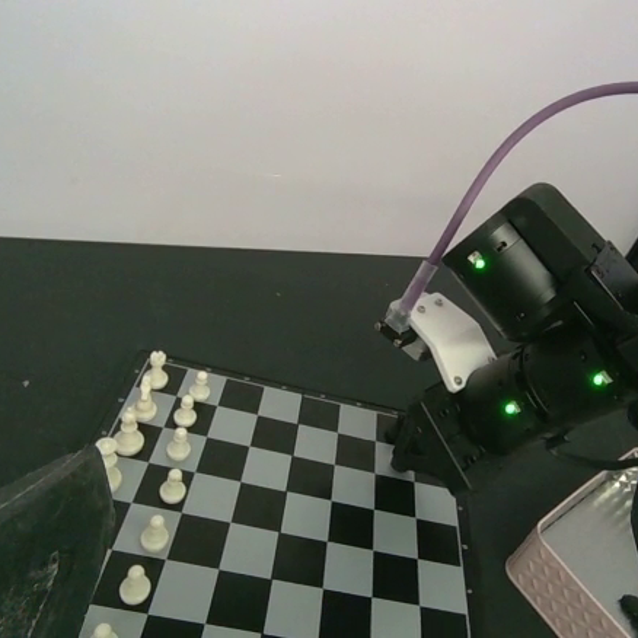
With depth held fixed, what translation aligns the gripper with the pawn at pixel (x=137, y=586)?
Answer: 13.2 centimeters to the left and 21.0 centimeters down
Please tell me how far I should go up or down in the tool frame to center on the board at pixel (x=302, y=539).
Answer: 23.4 centimeters down
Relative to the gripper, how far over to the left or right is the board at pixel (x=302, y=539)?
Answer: 4.8 centimeters to the left
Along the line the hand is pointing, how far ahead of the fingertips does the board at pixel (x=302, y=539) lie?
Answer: 19.3 centimeters
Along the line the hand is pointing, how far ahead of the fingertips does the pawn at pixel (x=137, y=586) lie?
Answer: 13.8 centimeters
